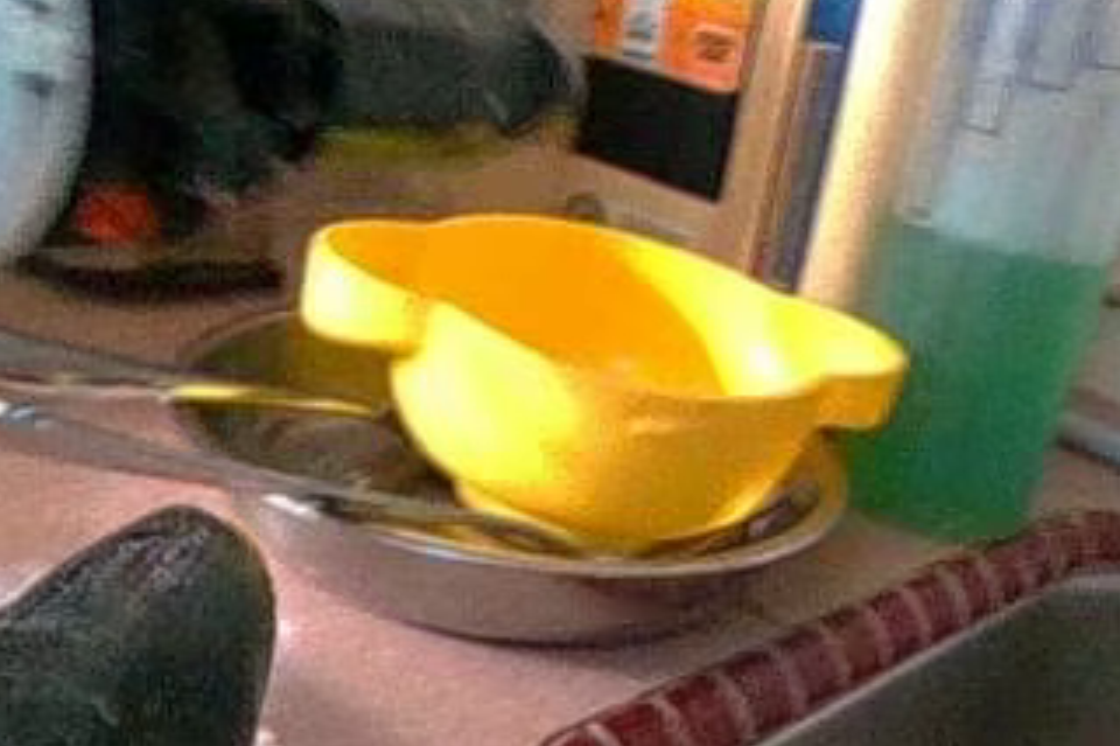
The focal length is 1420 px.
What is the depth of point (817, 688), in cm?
32.8
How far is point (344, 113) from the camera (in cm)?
21.7
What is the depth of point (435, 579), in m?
0.29
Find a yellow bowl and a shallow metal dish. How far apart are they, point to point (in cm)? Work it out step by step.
Yellow bowl: at (614, 387), depth ≈ 29.6 cm
Shallow metal dish: at (467, 586), depth ≈ 28.9 cm
Offset across the image ≈ 5.1 cm
Depth offset = 29.6 - 28.9 = 0.7 cm
Straight-line distance = √(offset across the image² + depth offset²) = √(5.1² + 0.7²) = 5.1 cm
